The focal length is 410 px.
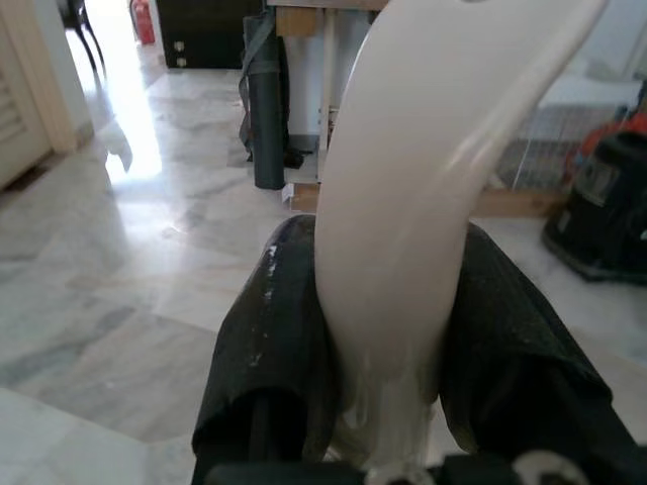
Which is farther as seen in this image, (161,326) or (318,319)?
(161,326)

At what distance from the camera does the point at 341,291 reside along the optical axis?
0.197 ft

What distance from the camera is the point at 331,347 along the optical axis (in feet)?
0.21

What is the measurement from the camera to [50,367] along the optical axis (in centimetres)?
93.9

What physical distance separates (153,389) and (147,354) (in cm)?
10.0

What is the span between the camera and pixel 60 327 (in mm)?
1030

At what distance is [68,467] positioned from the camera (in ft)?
2.59

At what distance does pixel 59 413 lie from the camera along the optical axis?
2.812 ft

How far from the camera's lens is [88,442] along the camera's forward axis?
32.31 inches

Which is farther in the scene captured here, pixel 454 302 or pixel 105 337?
pixel 105 337

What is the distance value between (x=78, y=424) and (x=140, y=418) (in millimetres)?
123

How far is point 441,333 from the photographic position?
0.06 metres

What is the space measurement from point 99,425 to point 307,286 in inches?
38.75

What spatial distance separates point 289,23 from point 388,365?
1.40 m

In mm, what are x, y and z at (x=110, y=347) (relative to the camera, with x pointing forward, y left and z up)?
(985, 517, -268)

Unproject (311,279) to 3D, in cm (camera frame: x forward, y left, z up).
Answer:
(6.5, 0.2, -0.7)

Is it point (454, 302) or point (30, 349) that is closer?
point (454, 302)

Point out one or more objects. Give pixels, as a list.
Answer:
- white dustpan handle (425, 182)
